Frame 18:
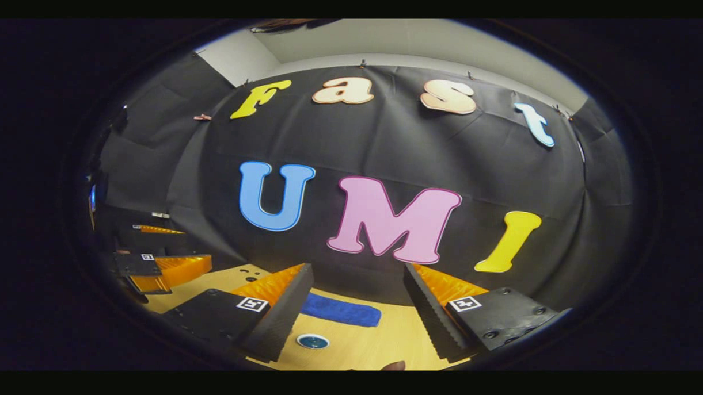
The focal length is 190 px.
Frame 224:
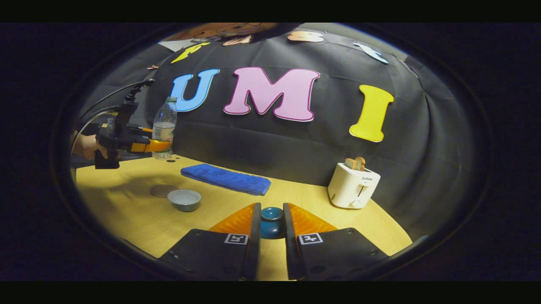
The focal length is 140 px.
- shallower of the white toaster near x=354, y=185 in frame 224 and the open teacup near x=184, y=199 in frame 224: the open teacup
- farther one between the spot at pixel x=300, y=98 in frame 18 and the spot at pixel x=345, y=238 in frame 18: the spot at pixel x=300, y=98 in frame 18
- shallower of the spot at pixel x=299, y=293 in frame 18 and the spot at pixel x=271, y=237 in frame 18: the spot at pixel x=299, y=293 in frame 18
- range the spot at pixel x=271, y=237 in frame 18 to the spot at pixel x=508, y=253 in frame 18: 0.907 m
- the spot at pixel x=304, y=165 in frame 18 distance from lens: 0.687 m
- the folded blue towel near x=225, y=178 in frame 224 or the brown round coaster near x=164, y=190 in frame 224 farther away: the folded blue towel
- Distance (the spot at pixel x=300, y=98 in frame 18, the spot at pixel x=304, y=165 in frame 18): 0.443 m
